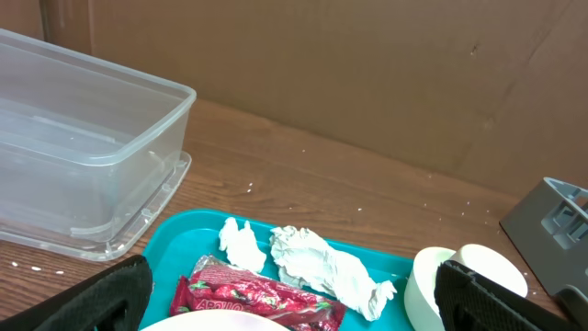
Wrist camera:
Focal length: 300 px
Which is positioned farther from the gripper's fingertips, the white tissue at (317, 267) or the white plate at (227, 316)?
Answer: the white tissue
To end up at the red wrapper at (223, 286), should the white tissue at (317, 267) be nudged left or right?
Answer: left
